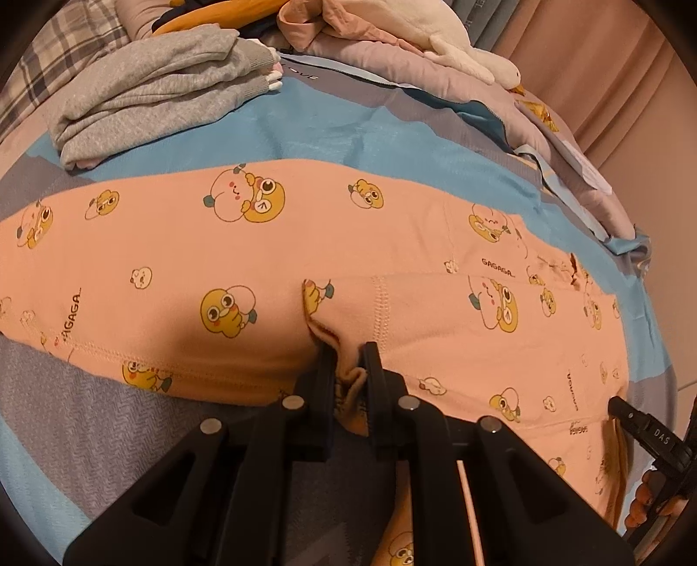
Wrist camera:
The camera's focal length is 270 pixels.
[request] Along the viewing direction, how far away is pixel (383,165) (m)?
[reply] 0.190 m
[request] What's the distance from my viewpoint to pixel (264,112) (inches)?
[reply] 7.7 in
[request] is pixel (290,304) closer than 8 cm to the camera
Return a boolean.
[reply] false
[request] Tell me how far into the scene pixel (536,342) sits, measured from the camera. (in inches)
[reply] 6.0 in
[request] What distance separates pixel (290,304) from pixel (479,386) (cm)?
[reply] 10.4 cm
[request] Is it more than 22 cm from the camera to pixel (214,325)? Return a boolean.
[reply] false
